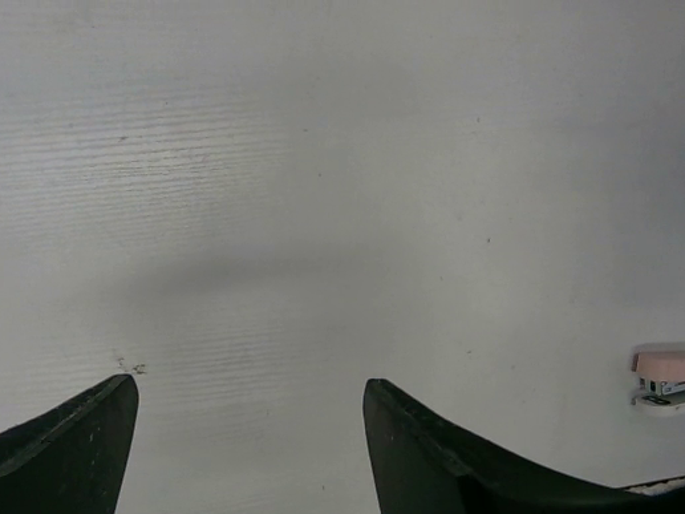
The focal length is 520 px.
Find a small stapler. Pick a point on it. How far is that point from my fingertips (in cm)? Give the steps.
Where the fingertips would meet: at (249, 386), depth ≈ 14.9 cm
Small stapler: at (668, 375), depth ≈ 34.6 cm
Ahead = object depth - fingertip depth = 34.6 - 14.9 = 19.7 cm
Right of the fingertips ≈ 27.5 cm
Down from the fingertips ≈ 1.6 cm
Total distance = √(ahead² + right² + down²) = √(19.7² + 27.5² + 1.6²) = 33.9 cm
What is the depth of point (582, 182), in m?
0.333
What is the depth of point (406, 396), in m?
0.126
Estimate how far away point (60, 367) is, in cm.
29.7
